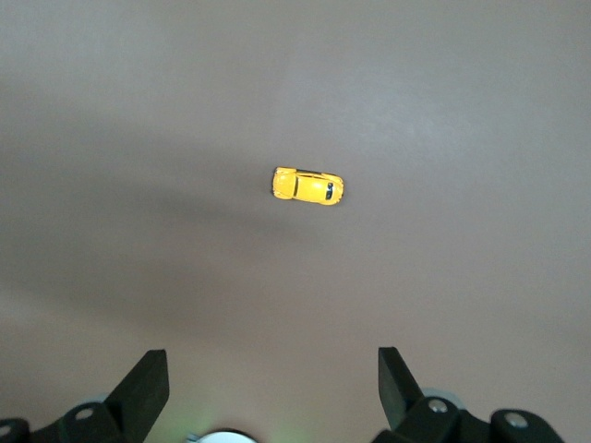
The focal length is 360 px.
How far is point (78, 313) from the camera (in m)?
0.64
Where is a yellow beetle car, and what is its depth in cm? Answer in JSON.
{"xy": [323, 188], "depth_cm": 51.2}
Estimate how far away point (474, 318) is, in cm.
57.8
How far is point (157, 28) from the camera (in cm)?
52.2
